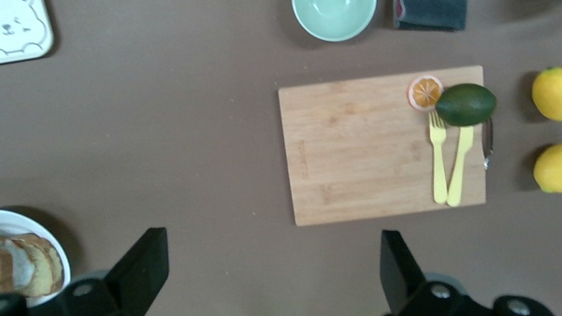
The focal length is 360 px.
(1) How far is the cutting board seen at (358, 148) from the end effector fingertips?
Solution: Approx. 44.5 centimeters
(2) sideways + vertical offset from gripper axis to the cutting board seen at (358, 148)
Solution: 10.8 centimeters right, 5.7 centimeters down
